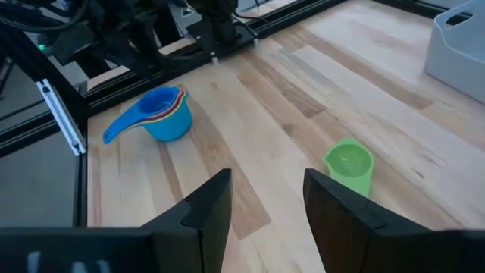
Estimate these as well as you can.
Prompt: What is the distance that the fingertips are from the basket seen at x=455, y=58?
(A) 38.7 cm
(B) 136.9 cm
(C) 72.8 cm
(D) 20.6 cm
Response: (A) 38.7 cm

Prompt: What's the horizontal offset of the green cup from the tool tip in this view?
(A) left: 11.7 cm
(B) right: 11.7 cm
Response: (B) right: 11.7 cm

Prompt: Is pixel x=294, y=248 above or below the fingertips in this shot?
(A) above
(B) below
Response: (B) below

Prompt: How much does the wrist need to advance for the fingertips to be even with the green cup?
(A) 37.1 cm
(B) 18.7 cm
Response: (B) 18.7 cm

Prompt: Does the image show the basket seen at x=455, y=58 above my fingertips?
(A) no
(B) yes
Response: (B) yes

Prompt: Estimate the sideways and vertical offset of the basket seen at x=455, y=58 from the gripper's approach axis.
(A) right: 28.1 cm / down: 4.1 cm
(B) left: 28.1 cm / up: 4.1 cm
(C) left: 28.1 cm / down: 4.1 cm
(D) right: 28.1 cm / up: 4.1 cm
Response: (D) right: 28.1 cm / up: 4.1 cm

